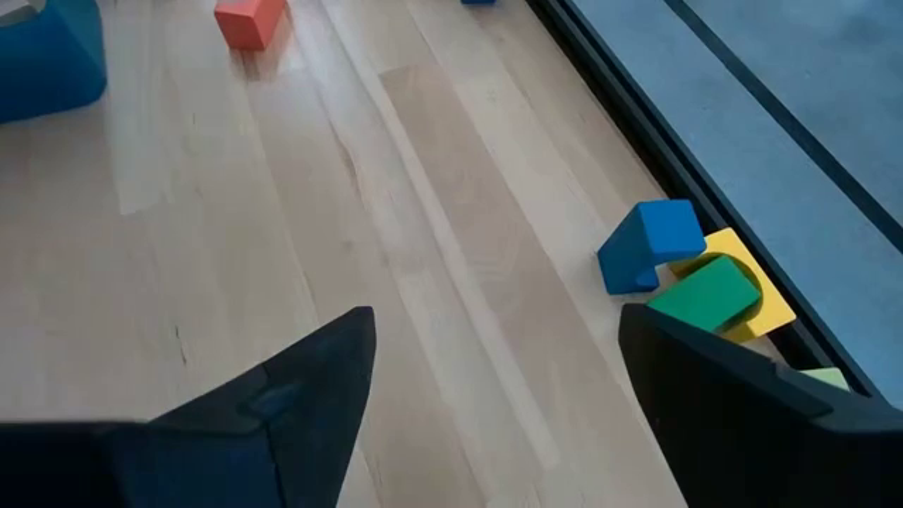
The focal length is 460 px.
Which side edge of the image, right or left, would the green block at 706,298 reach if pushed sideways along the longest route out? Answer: Left.
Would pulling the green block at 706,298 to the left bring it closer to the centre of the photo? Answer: Yes.
